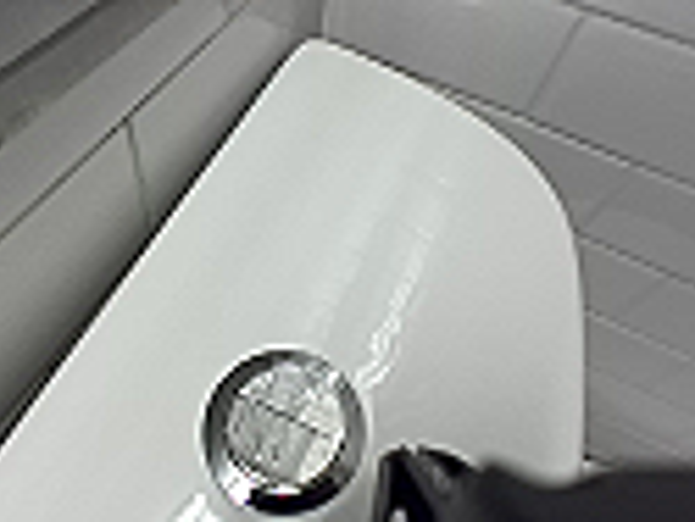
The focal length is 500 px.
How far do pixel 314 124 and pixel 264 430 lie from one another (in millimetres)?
177

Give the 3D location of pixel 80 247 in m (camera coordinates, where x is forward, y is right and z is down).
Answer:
(0.209, -0.115, -0.006)

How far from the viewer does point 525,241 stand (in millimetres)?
264

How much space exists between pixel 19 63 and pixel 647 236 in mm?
409

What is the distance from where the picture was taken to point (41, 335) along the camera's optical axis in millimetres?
207

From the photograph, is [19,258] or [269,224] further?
[269,224]

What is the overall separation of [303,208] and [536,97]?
0.650ft

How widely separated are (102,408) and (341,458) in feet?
0.311

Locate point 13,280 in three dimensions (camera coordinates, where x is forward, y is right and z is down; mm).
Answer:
(180, -125, 7)

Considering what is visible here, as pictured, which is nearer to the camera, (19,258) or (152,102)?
(19,258)

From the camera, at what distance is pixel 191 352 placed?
0.205m

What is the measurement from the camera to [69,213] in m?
0.195

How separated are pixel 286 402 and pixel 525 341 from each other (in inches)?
4.42

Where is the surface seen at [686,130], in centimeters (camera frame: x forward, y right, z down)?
(32.5, 21.2, -8.2)

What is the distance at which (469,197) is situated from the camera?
27.6 centimetres

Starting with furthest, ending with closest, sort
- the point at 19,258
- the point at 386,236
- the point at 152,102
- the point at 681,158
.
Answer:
the point at 681,158
the point at 386,236
the point at 152,102
the point at 19,258

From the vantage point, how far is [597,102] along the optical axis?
33.6cm

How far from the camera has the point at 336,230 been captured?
0.251 meters

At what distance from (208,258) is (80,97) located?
3.41 inches

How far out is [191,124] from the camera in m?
0.257

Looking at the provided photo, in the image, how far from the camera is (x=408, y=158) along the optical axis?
0.286m

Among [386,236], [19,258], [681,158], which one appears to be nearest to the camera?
[19,258]

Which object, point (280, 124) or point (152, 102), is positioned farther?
point (280, 124)
